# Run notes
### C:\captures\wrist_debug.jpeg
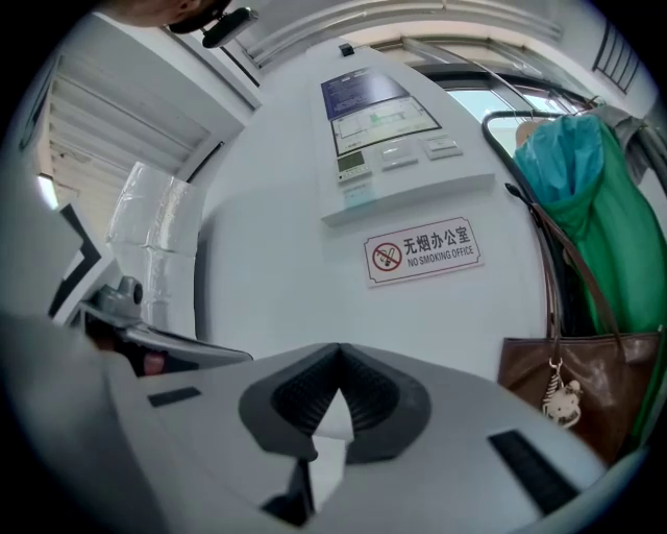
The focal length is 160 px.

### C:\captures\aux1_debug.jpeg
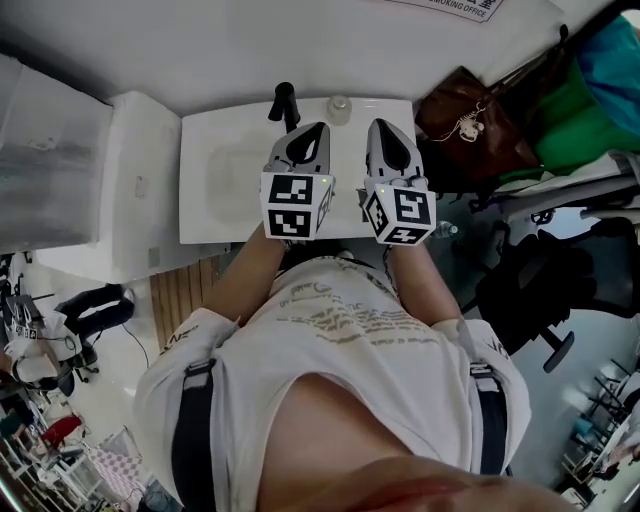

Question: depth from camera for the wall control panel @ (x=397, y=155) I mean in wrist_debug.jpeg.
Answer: Approx. 0.314 metres

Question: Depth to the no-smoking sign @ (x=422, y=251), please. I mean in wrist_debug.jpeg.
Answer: Approx. 0.311 metres

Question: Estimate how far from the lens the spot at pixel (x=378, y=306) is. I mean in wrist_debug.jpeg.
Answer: Approx. 0.326 metres

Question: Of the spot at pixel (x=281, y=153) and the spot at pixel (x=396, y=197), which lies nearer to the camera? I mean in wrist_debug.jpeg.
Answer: The spot at pixel (x=396, y=197)

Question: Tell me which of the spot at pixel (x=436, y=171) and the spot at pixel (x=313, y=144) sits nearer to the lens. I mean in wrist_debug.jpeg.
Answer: The spot at pixel (x=436, y=171)

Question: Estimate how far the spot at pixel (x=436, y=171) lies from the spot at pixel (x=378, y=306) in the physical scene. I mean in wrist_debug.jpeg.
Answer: Approx. 0.320 metres

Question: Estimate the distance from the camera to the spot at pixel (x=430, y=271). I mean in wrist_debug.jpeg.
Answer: Approx. 0.298 metres

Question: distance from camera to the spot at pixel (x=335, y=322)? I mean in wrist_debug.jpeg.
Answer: Approx. 0.356 metres

